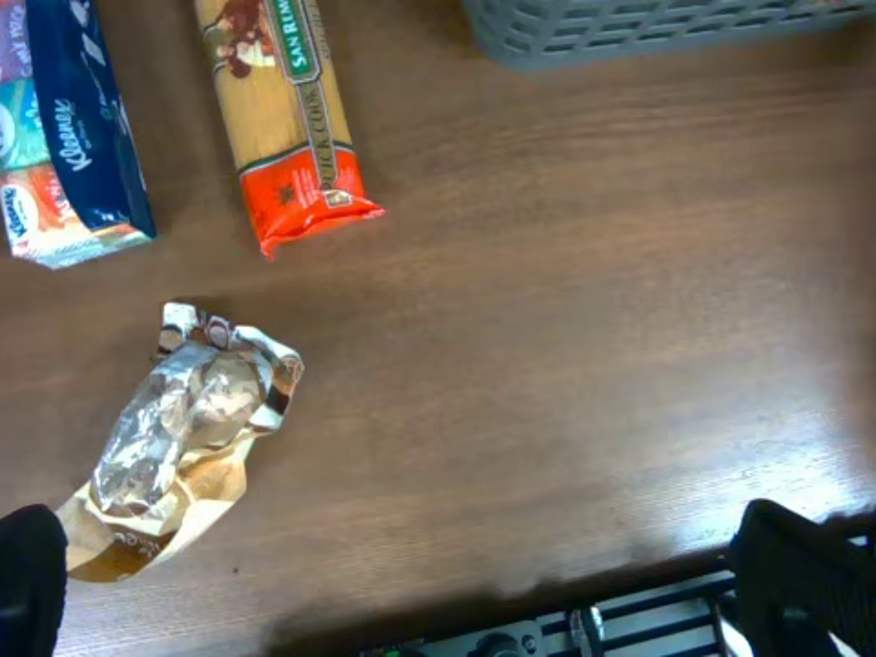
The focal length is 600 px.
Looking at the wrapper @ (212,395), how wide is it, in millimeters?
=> That'd be about 89 millimeters.
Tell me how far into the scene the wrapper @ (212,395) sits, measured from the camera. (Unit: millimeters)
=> Its depth is about 362 millimeters.
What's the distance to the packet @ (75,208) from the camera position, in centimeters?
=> I'd estimate 35.7 centimeters.
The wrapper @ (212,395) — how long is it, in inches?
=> close to 7.1 inches
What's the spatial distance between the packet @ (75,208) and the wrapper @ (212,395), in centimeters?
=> Straight line: 14.0 centimeters.
